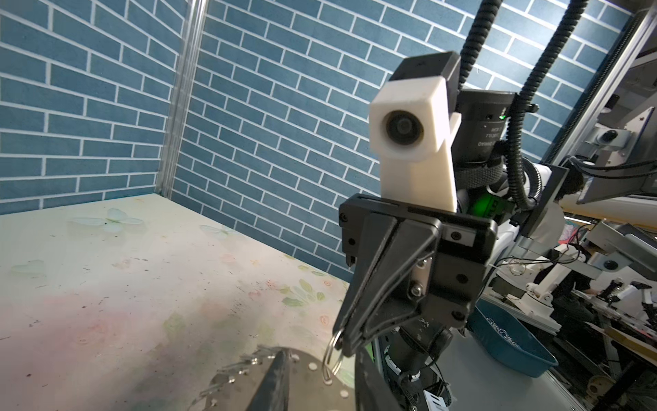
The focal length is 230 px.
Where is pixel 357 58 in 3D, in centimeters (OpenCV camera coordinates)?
(9.4, -39.3, 59.8)

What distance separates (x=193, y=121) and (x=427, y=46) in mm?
672

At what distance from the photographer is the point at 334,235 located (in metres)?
0.705

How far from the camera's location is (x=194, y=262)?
0.475 metres

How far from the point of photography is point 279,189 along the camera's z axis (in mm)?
699

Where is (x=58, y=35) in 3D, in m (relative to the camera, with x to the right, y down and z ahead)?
(-0.456, -0.303, 0.402)

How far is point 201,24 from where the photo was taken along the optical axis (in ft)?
2.076

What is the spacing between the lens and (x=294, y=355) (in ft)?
0.462

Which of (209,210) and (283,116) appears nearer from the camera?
(283,116)

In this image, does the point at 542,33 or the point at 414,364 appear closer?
the point at 414,364

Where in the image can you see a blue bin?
(512,341)

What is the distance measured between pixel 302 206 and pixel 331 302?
11.08 inches

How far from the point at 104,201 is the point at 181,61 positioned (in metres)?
0.405

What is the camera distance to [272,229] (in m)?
0.728

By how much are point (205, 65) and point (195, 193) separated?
0.349 meters

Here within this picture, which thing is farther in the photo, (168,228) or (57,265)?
(168,228)

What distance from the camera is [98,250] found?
15.81 inches

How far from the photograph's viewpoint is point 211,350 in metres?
0.324
